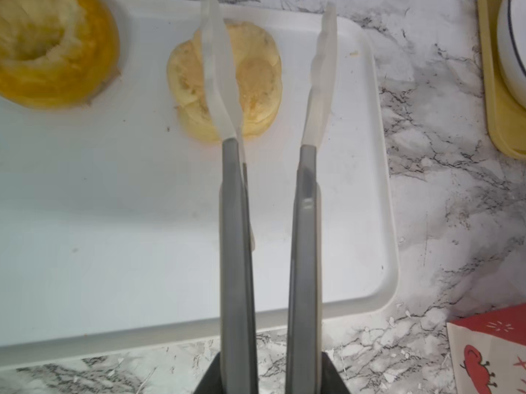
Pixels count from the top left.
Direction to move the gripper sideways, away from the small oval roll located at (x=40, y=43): right.
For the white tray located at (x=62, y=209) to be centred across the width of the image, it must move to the right.
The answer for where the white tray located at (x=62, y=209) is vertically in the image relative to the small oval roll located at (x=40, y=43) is down.
